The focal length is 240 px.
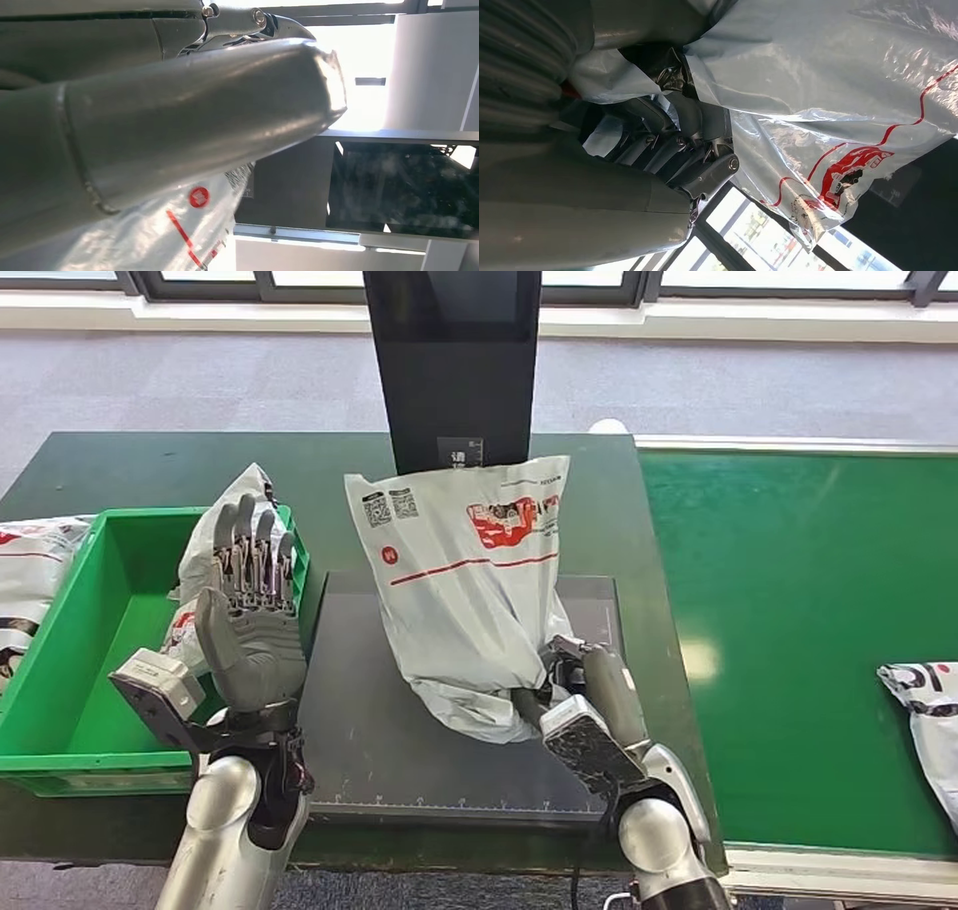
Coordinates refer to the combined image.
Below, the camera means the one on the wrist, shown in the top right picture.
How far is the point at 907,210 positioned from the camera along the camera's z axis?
24.1cm

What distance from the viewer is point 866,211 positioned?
254 millimetres

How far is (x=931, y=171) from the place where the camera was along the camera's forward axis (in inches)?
9.54

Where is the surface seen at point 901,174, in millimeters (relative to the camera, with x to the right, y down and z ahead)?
(192, 38, 252)

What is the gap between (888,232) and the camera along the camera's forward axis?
24.1 centimetres

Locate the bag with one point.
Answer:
(829, 101)

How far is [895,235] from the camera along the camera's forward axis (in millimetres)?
238

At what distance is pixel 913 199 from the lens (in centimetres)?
24.1

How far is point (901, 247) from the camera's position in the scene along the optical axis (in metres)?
0.233

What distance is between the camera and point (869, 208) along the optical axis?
254 mm

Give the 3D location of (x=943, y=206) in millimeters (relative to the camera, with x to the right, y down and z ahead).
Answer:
(215, 65, 230)
